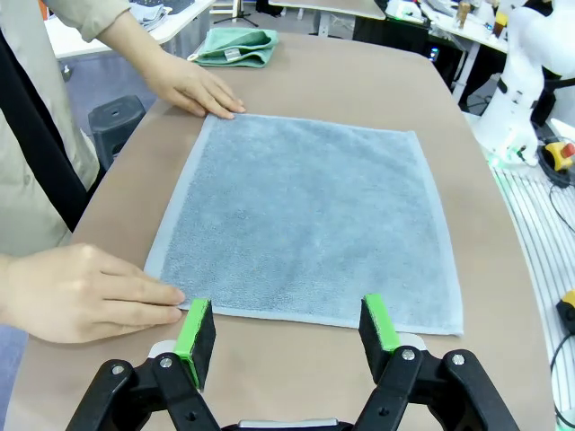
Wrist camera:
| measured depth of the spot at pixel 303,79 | 603 mm |
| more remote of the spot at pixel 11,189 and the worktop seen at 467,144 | the worktop seen at 467,144 |
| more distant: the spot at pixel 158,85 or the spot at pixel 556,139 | the spot at pixel 556,139 |
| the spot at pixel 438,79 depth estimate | 680 mm |
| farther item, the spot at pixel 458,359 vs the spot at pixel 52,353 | the spot at pixel 52,353 |
